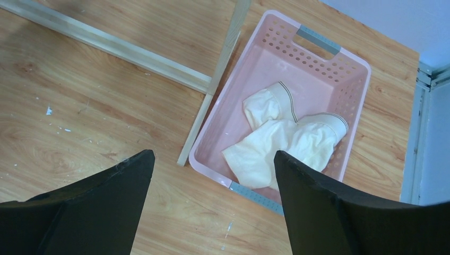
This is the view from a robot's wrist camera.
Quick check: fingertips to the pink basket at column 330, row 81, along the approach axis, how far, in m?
~0.278 m
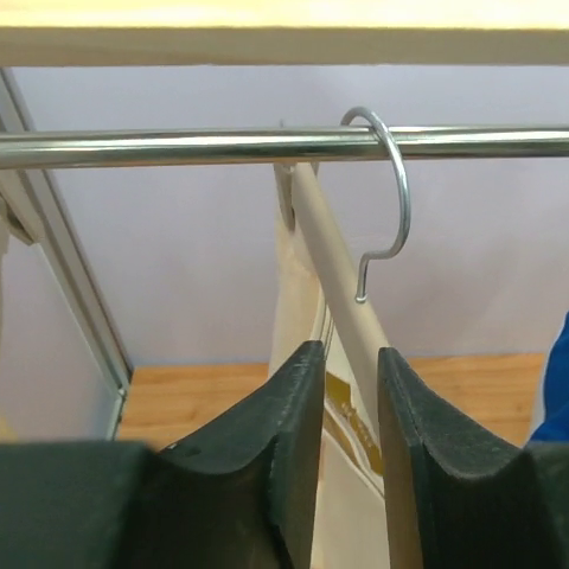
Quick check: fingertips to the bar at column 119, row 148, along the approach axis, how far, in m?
~0.032 m
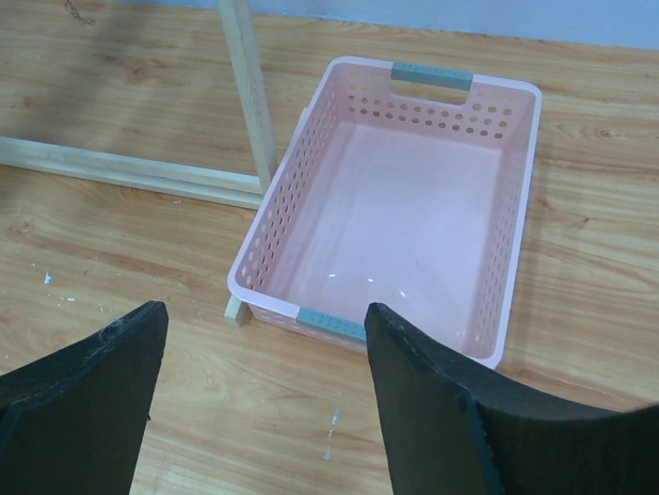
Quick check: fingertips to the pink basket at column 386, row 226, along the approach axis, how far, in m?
~0.243 m
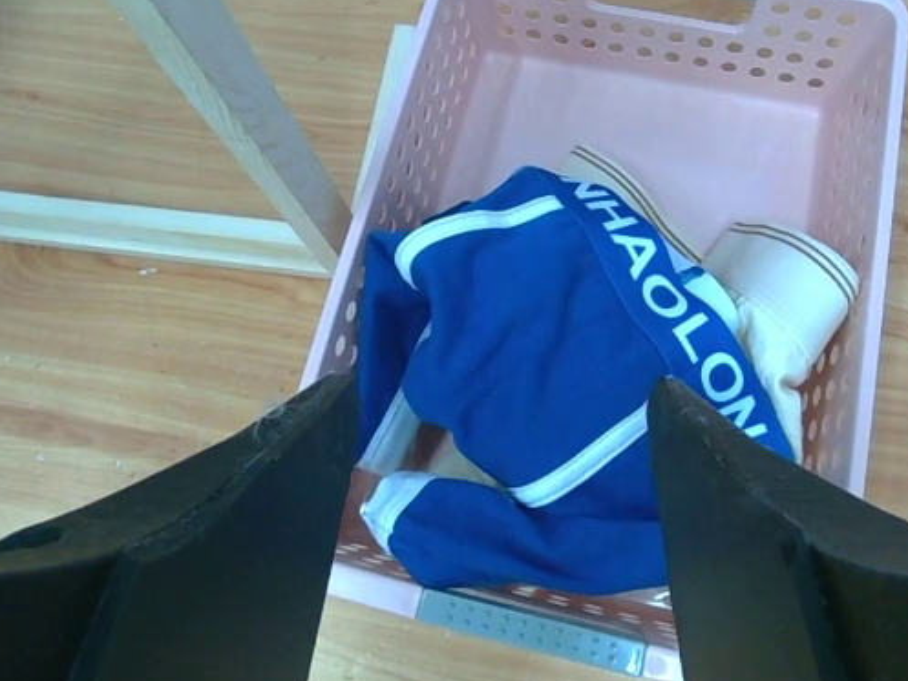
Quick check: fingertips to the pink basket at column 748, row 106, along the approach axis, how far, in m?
~0.264 m
